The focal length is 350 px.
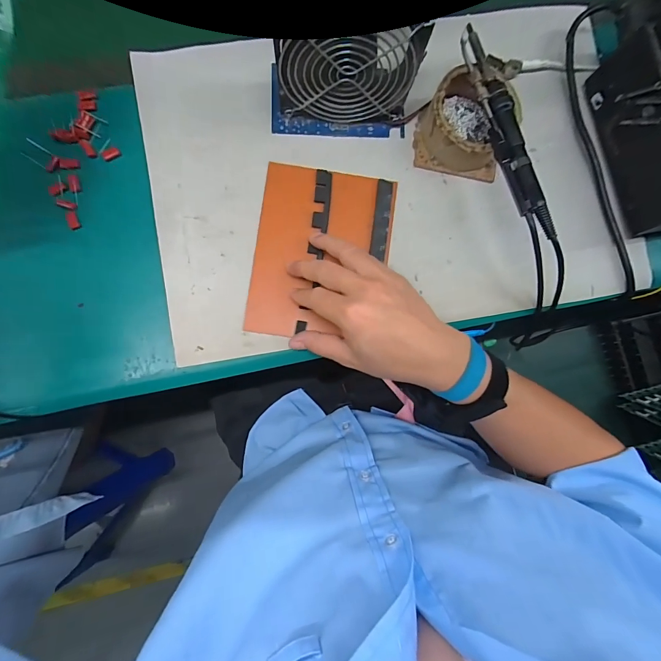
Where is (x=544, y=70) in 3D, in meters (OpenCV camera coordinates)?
(0.227, -0.276, 0.373)

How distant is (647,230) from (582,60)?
0.666 ft

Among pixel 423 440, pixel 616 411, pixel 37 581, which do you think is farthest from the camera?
pixel 616 411

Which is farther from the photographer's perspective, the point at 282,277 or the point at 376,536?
the point at 282,277

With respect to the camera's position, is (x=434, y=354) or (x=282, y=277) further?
(x=282, y=277)

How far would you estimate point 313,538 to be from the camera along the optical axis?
0.939 feet

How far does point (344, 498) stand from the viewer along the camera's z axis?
0.328 m

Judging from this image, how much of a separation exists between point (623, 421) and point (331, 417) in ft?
1.802

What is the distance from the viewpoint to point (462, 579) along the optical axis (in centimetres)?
22.7

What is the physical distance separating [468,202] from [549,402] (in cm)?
21.1

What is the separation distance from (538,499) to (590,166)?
1.100 ft

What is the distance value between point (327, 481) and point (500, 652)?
19.5cm

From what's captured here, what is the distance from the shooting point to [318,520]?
0.305m

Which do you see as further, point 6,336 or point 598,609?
point 6,336

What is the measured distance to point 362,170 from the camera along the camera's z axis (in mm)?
358

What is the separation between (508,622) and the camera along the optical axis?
0.636 ft

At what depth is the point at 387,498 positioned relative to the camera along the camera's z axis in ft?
1.079

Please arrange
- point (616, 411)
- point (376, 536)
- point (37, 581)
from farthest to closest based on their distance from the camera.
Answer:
point (616, 411)
point (37, 581)
point (376, 536)

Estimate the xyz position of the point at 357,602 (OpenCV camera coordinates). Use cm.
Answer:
(1.7, 17.7, 22.9)

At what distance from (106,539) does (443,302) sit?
1.058 m

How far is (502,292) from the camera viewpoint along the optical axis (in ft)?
1.202

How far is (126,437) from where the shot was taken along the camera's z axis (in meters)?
0.919

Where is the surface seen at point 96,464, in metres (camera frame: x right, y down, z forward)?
(-0.575, 0.329, 0.864)
